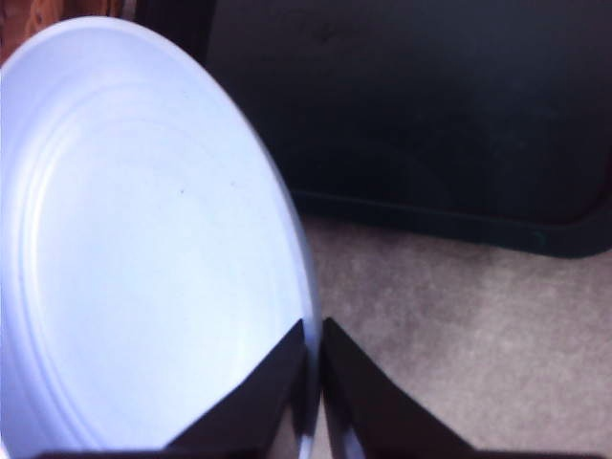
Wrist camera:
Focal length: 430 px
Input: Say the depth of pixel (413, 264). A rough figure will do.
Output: About 0.18m
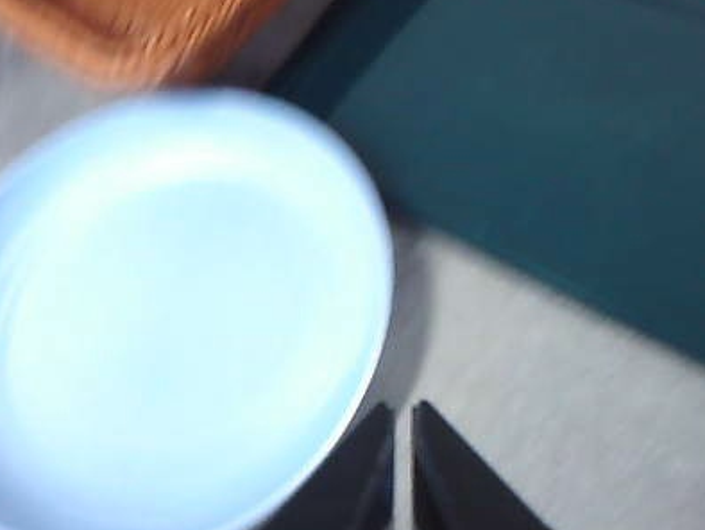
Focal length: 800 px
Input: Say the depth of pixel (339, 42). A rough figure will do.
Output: About 0.39m
